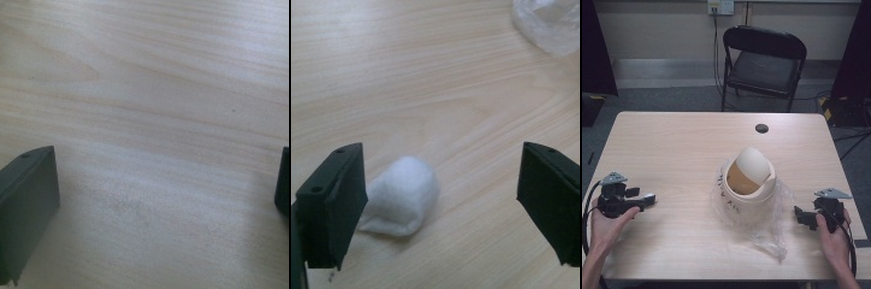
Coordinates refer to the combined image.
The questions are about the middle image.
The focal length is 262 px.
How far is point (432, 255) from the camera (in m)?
0.137
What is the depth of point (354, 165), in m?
0.089
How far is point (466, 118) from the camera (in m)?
0.192
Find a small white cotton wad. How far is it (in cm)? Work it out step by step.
Location: (403, 194)
Endpoints: (391, 234), (411, 156)
Size in the image = √((411 - 391)² + (234 - 156)²) = 81 px
True size ≈ 4.0 cm
Depth = focal length × true size / size in the image = 262 × 4.0 / 81 = 12.9 cm
